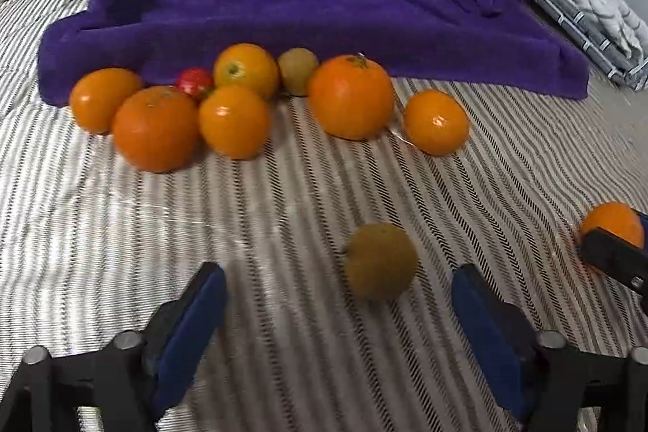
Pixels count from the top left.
1. If the small red fruit seen at x=195, y=80 were pushed a little toward the right edge of the frame, would it get farther from the centre?
[A] no
[B] yes
A
2. Which way does the small red fruit seen at x=195, y=80 slide in the picture if it's pulled away from the brown kiwi, left or right?
[A] right
[B] left
B
3. Sweeping your gaze down the frame from its upper edge, which would you notice first, the brown kiwi or the small red fruit seen at x=195, y=80?
[A] the small red fruit
[B] the brown kiwi
A
